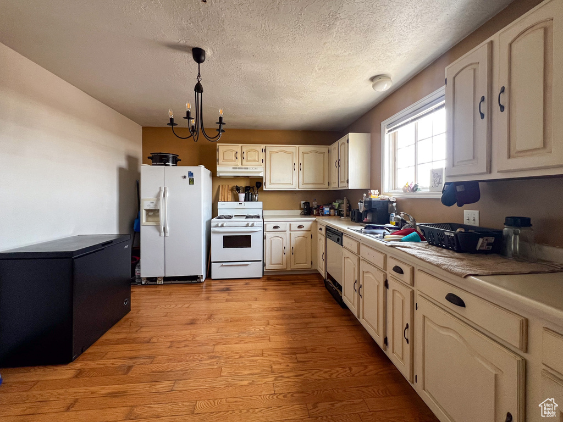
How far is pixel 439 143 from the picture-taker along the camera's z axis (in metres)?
2.04

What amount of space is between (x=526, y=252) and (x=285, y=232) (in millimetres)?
2667

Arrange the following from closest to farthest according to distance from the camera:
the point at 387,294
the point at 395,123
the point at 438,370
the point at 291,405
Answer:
the point at 438,370 → the point at 291,405 → the point at 387,294 → the point at 395,123

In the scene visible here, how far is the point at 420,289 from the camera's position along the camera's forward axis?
49.6 inches

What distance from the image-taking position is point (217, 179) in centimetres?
414

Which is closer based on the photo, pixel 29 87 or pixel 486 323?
pixel 486 323

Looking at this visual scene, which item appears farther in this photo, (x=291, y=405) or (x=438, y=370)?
(x=291, y=405)

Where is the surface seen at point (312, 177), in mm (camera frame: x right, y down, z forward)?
(533, -571, 4004)

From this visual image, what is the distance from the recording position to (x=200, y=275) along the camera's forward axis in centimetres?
334

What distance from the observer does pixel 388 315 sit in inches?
63.1

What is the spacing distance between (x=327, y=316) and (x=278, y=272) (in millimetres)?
1441

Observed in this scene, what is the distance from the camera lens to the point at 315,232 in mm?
3590

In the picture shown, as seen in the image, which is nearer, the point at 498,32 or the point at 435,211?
the point at 498,32

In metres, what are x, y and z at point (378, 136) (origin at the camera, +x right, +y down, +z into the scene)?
(1.22, -0.94, 2.93)

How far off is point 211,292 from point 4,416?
6.01 ft

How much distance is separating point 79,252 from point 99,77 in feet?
5.81

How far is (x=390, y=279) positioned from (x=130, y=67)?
2.83 m

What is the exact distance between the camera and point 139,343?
76.0 inches

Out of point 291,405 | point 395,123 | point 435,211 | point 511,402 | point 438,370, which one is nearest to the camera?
point 511,402

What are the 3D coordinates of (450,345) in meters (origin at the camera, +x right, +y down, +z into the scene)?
(0.75, 0.60, 1.04)

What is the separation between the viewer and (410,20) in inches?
60.7

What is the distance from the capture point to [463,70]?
133 cm

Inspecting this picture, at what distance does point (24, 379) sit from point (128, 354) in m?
0.58
